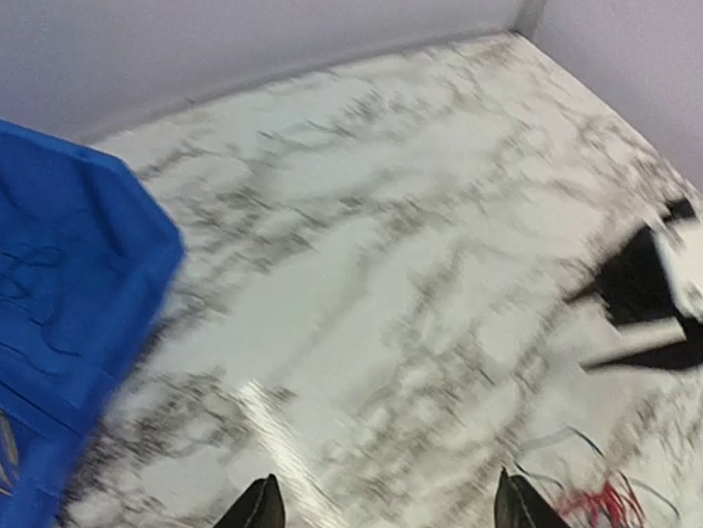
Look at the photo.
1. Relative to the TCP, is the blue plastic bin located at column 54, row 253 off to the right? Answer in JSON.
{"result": false}
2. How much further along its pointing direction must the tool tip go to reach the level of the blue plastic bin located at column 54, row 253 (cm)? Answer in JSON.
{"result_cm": 24.0}
